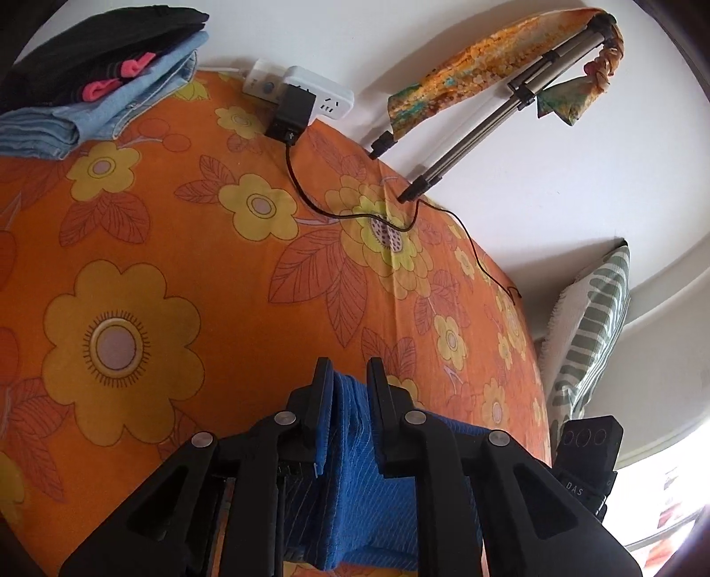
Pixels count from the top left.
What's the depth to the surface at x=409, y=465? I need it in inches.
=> 2.6
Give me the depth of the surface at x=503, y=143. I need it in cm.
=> 36.0
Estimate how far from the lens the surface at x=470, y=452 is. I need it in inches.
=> 2.5
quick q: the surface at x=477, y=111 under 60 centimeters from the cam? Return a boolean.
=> true
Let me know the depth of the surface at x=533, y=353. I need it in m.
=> 0.580
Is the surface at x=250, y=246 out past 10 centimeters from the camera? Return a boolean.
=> true
